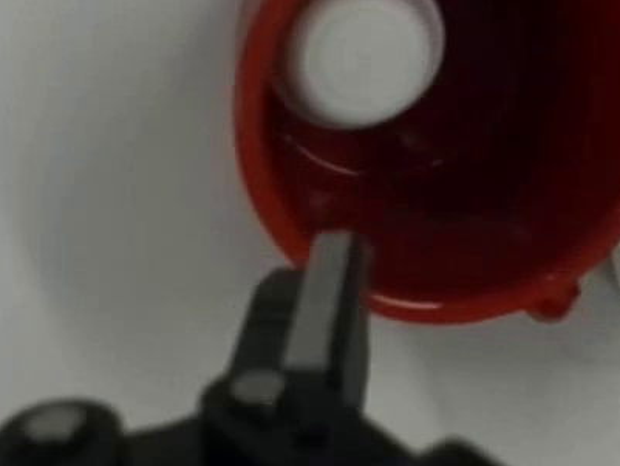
**Measure how far the spot at pixel column 91, row 217 and the spot at pixel column 452, row 41 are from each other. Measure in centimeters. A rough figure will do.**
10

**distance camera the spot at pixel column 246, row 271
Measure in centimeters. A rough figure will do.**
31

**Compare the spot at pixel column 91, row 217 with the spot at pixel column 47, row 460: which one is closer to the camera?**
spot at pixel column 47, row 460

**What depth does the camera see the spot at pixel column 204, row 206 at? Measure in centimeters. A rough figure will do.**
30

**How far back from the lens is the spot at pixel column 68, row 135? Measure in centimeters. A rough figure will do.**
30

**Distance of the spot at pixel column 408, row 339 from the lens? Measure in centimeters. A rough figure will do.**
32

**Please report the distance between the lens and the spot at pixel column 452, row 41. Measure in centimeters. A rough figure will do.**
29

